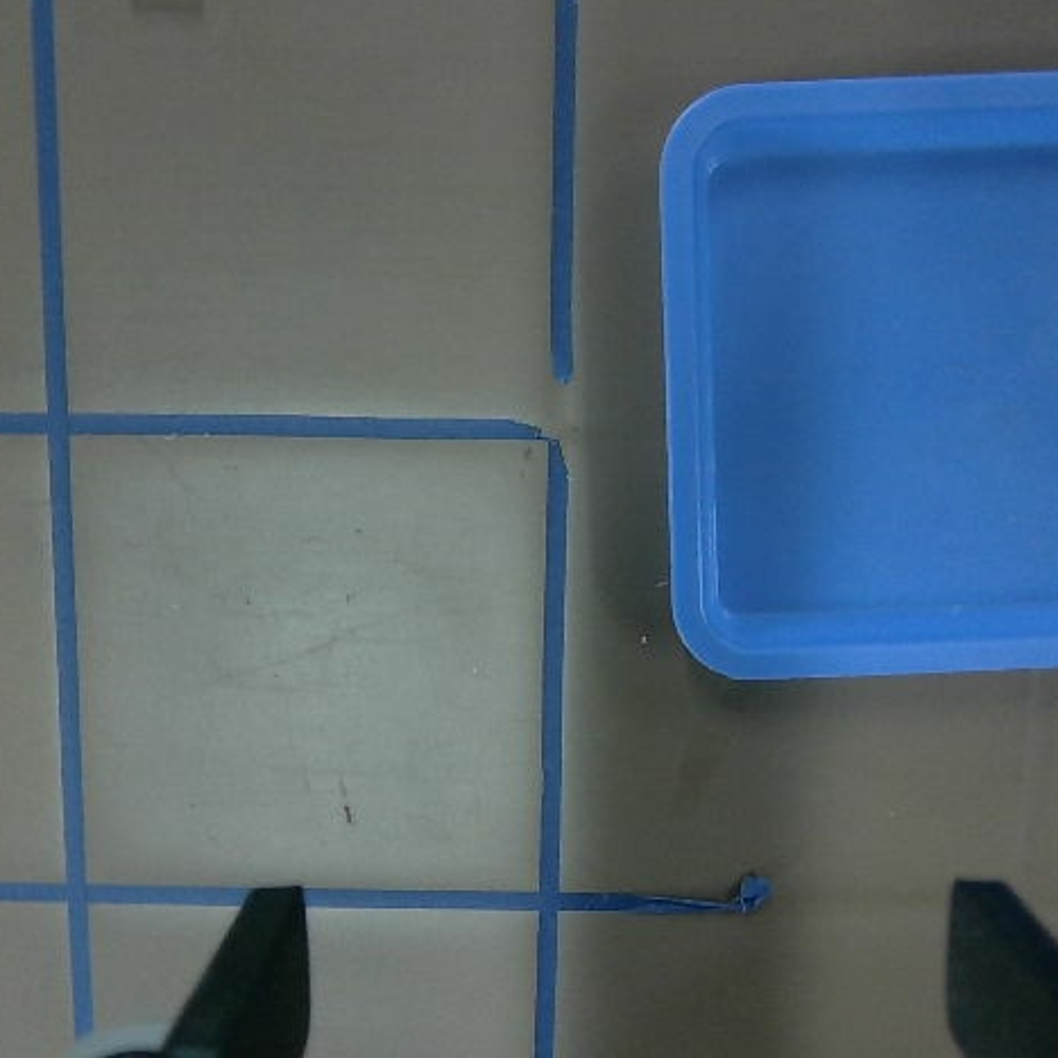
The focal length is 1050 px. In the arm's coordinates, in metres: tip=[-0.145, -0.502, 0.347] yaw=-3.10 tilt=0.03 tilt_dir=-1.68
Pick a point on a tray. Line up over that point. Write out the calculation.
Tray: pixel (977, 379)
Going straight down, the gripper lands at: (580, 572)
Error right in the image ≈ 0.191 m
Error up in the image ≈ 0.091 m
Image right, in the arm's axes = (cos(yaw), sin(yaw)) = (cos(-3.10), sin(-3.10)) = (-0.999, -0.042)
Image up, in the arm's axes = (-sin(yaw), cos(yaw)) = (0.042, -0.999)
Move = error right × image right + error up × image up = 0.191 × (-0.999, -0.042) + 0.091 × (0.042, -0.999) = (-0.187, -0.099) m
New position = tip + move = (-0.145, -0.502) + (-0.187, -0.099) = (-0.332, -0.601) m
Distance to move = √((-0.187)² + (-0.099)²) = 0.212 m
Lined up before the move (within 0.02 m)? 0.212 ≥ 0.02, so no
